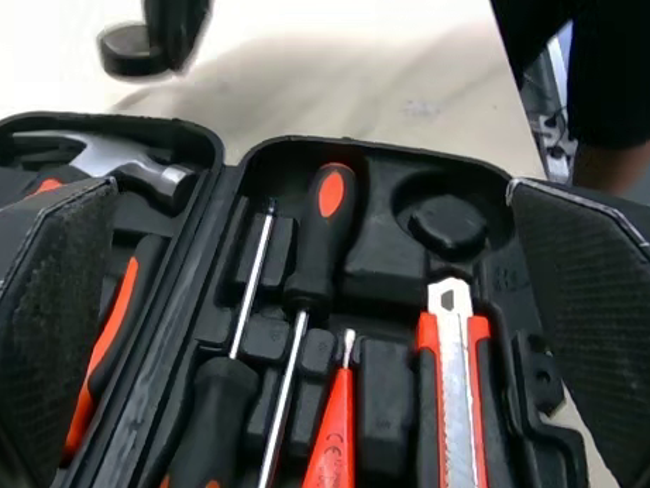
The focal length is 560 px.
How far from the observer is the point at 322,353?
209 mm

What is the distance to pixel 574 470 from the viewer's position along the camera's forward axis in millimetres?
180

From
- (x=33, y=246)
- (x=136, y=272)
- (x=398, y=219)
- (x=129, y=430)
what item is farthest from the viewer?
(x=398, y=219)

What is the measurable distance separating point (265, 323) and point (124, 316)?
0.06 m

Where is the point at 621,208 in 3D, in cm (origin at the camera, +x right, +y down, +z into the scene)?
(3.9, -0.5, 7.6)

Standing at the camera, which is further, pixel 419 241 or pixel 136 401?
pixel 419 241

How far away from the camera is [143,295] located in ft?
0.71

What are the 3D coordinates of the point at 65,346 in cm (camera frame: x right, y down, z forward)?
(-3.5, 1.4, 7.2)

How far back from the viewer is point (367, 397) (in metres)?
0.20

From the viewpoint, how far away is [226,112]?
0.34 m

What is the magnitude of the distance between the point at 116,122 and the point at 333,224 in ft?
0.44

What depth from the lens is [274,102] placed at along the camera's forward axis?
0.35 m

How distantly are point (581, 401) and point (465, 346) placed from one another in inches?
5.46

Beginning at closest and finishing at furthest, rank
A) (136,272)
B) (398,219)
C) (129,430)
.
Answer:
1. (129,430)
2. (136,272)
3. (398,219)

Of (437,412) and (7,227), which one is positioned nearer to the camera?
(7,227)

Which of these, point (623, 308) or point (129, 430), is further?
point (129, 430)

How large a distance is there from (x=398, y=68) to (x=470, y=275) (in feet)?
0.65

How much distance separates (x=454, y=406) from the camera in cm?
19.8

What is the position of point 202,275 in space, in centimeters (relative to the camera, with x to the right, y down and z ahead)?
(-5.0, 1.3, 22.2)

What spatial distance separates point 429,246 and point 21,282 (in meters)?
0.22

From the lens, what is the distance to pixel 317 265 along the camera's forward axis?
0.23 metres

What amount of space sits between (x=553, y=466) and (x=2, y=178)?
0.27 meters

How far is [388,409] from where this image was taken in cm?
19.6
